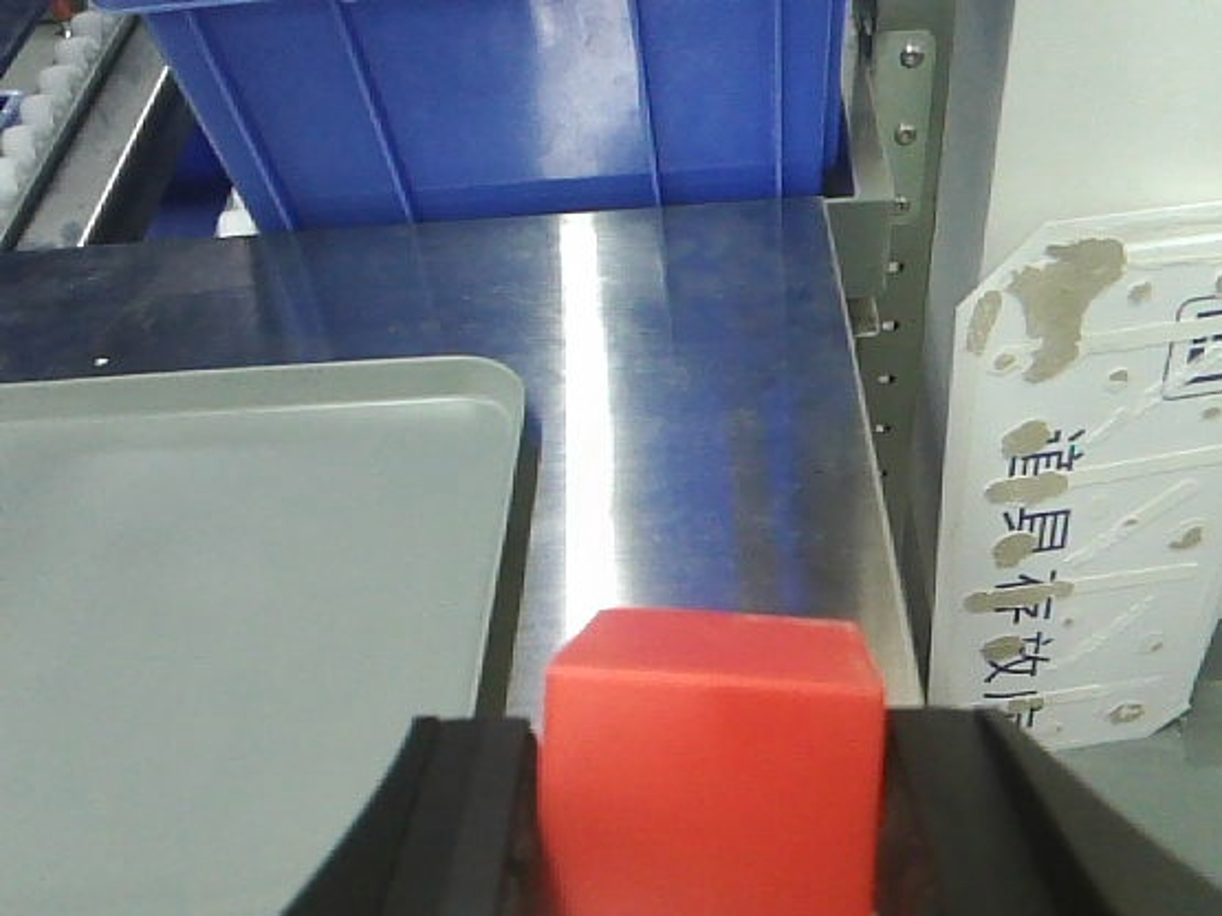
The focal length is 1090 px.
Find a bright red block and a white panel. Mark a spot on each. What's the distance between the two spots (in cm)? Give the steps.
Bright red block: pixel (712, 804), depth: about 10.1 cm
White panel: pixel (1146, 441), depth: about 94.1 cm
Difference across the image: about 38.4 cm
Depth difference = 94.1 - 10.1 = 84.0 cm
Straight-line distance = sqrt(difference across the image^2 + depth difference^2) = sqrt(38.4^2 + 84.0^2) = 92.4 cm
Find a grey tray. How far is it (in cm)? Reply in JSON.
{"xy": [221, 641], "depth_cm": 36.8}
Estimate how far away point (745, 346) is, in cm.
47.1
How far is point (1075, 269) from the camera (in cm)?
82.2
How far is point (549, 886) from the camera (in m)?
0.103
